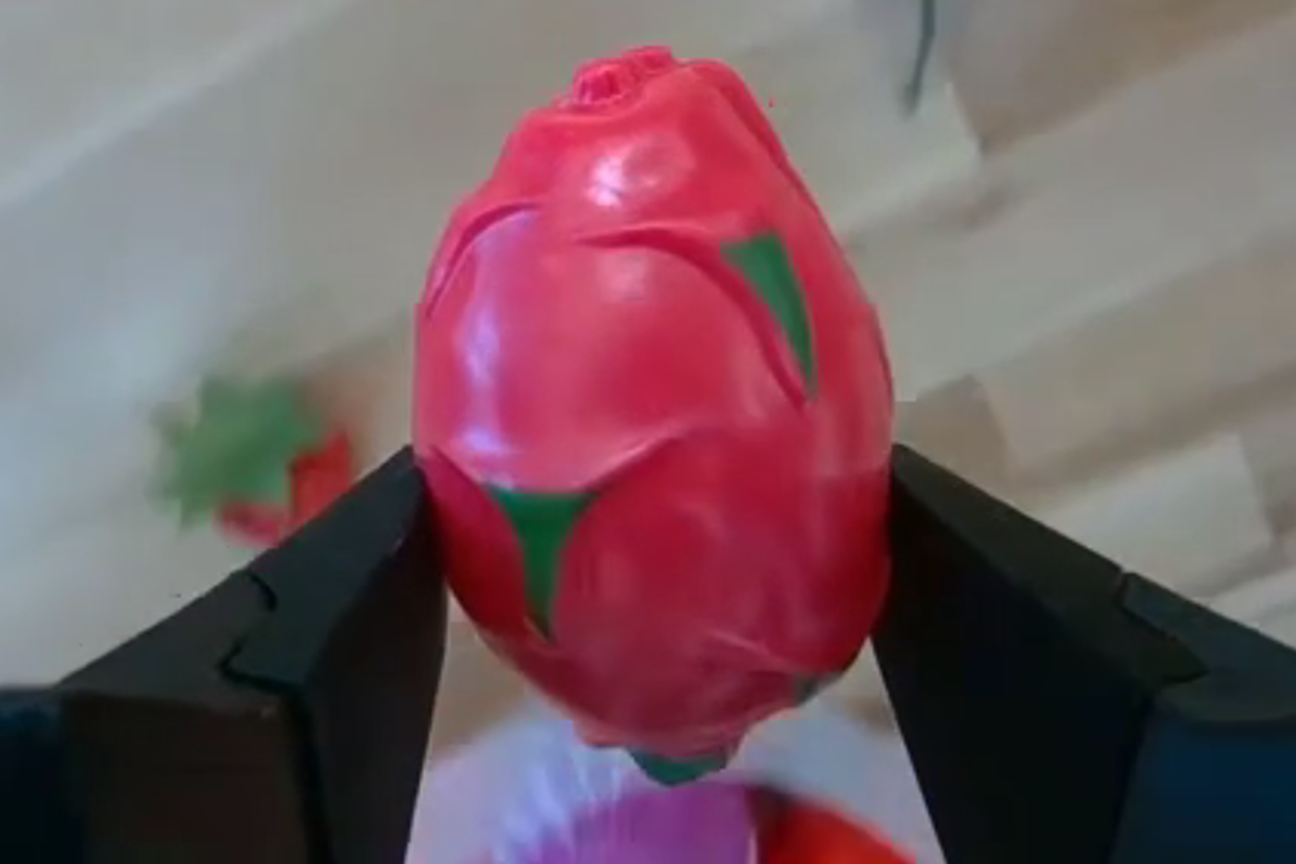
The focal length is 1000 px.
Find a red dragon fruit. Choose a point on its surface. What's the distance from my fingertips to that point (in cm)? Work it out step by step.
Where the fingertips would meet: at (672, 497), depth ~ 11.0 cm
Red dragon fruit: at (648, 405), depth ~ 8.2 cm
Forward = object depth - fingertip depth = 8.2 - 11.0 = -2.8 cm
Right of the fingertips ~ -0.5 cm
Down from the fingertips ~ -1.2 cm
Straight-line distance = sqrt(forward**2 + right**2 + down**2) = sqrt((-2.8)**2 + (-0.5)**2 + (-1.2)**2) = 3.1 cm
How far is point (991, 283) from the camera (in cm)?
21.4
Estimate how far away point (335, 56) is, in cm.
19.8
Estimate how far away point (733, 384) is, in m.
0.082
